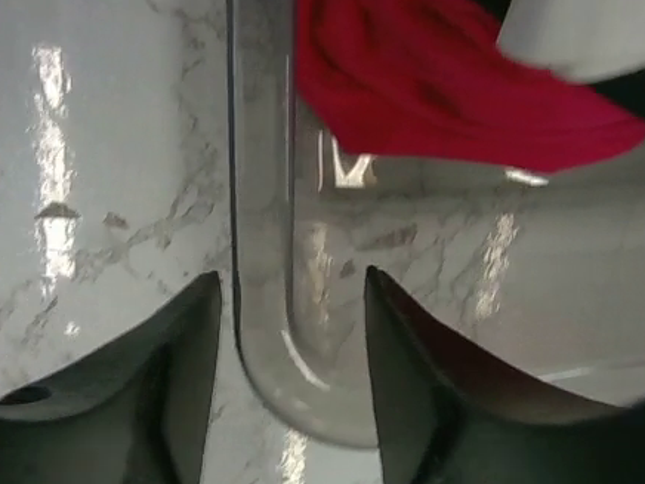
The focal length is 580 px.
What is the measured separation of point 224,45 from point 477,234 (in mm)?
128

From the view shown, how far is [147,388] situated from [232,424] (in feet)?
0.600

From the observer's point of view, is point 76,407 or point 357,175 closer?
point 76,407

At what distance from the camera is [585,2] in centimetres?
9.6

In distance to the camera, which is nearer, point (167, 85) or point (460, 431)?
point (460, 431)

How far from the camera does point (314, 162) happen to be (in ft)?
0.708

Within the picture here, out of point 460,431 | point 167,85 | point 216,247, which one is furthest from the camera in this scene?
point 216,247

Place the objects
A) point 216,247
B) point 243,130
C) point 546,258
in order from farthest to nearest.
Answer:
1. point 546,258
2. point 216,247
3. point 243,130

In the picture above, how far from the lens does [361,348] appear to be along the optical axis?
25.4 centimetres

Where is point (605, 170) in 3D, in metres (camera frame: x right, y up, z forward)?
(0.120, 0.030, 0.249)

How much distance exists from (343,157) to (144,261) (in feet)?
0.277

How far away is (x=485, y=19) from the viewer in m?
0.143

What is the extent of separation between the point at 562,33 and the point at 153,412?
9.0 cm

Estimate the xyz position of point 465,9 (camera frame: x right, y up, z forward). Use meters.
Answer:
(0.035, 0.057, 0.141)

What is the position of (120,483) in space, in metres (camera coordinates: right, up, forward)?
(-0.022, -0.027, 0.064)

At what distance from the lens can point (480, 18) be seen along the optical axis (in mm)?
143

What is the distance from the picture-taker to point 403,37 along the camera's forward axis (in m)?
0.154

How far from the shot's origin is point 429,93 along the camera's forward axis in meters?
0.181

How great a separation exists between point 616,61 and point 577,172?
0.492 ft

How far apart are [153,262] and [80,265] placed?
26 millimetres

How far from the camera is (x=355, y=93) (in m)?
0.186

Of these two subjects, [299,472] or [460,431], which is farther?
[299,472]

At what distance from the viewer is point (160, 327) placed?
0.104 metres
